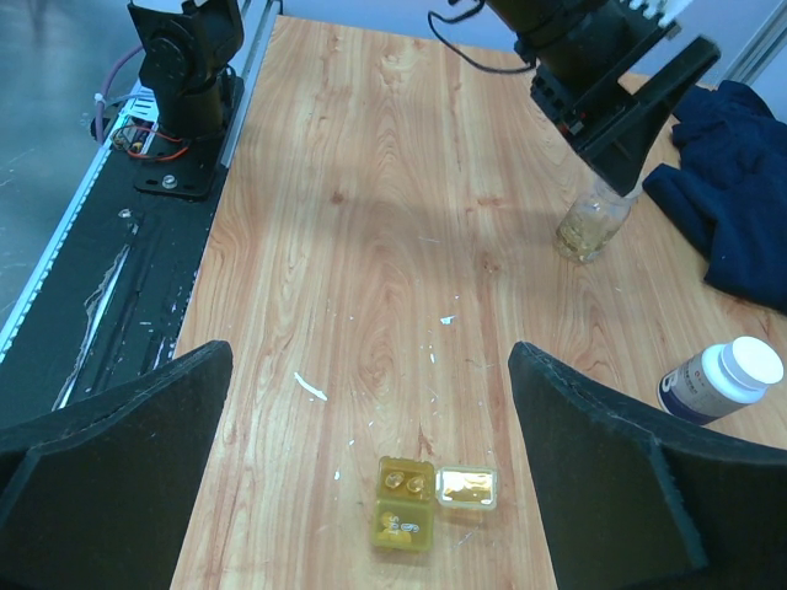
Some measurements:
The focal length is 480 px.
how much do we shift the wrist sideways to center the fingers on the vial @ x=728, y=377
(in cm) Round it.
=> 26 cm to the right
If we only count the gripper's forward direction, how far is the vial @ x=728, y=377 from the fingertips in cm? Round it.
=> around 10 cm
